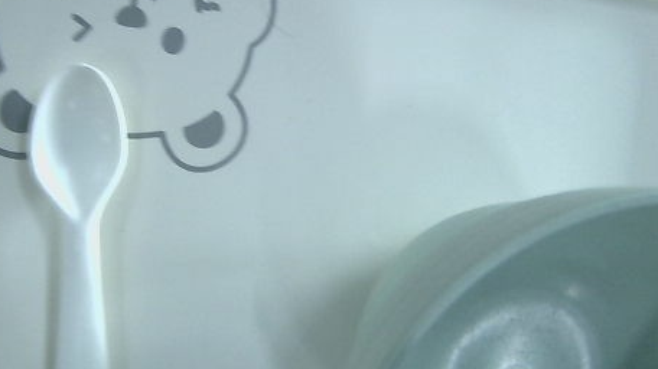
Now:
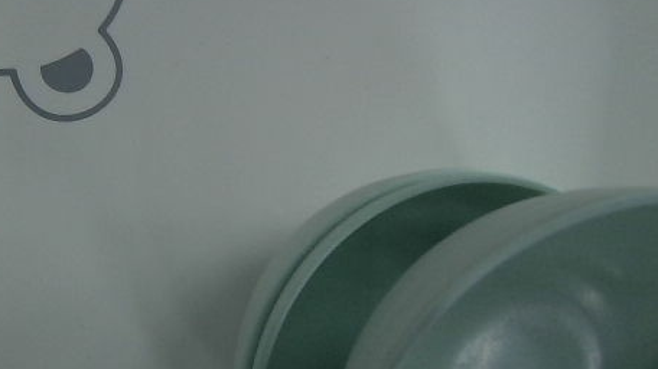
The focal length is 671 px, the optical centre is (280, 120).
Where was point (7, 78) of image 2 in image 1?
[158, 139]
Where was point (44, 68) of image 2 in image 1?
[186, 129]
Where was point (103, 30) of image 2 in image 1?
[232, 95]
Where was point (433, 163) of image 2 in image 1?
[497, 190]
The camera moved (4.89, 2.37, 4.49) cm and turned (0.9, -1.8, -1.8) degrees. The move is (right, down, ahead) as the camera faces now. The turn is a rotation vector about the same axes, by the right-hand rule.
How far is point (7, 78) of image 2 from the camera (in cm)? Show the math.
In image 1: (158, 139)
Lens distortion: small
With the camera's turn undone = (158, 139) rotated by (-0.9, 1.8, 1.8) degrees = (179, 146)
Shift in x = 179 - 7 = 172 px
Pixels from centre = 179 - 280 = -101 px
Depth = (focal length * move right - pixels from centre * move ahead) / shift = (671 * 4.89 - (-101) * 4.49) / 172 = (3281.19 - (-453.49)) / 172 = 3734.68 / 172 = 21.7 cm
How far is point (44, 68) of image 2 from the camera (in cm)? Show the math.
In image 1: (186, 129)
Lens distortion: small
With the camera's turn undone = (186, 129) rotated by (-0.9, 1.8, 1.8) degrees = (207, 137)
Shift in x = 207 - 44 = 163 px
Pixels from centre = 207 - 280 = -73 px
Depth = (focal length * move right - pixels from centre * move ahead) / shift = (671 * 4.89 - (-73) * 4.49) / 163 = (3281.19 - (-327.77)) / 163 = 3608.96 / 163 = 22.1 cm
